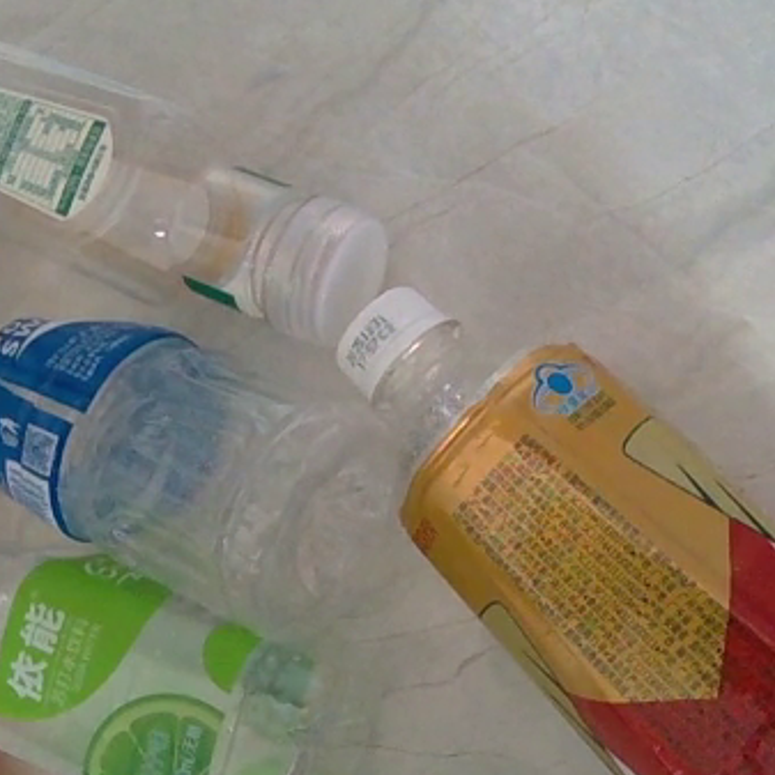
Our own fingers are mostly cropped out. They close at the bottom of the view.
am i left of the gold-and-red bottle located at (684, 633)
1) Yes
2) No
1

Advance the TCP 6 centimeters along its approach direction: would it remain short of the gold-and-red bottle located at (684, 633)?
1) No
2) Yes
2

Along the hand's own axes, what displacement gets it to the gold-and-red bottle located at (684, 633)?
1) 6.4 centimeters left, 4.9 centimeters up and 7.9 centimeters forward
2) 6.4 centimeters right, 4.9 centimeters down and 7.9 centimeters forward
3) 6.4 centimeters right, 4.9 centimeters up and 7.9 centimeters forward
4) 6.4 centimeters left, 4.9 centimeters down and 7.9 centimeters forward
2

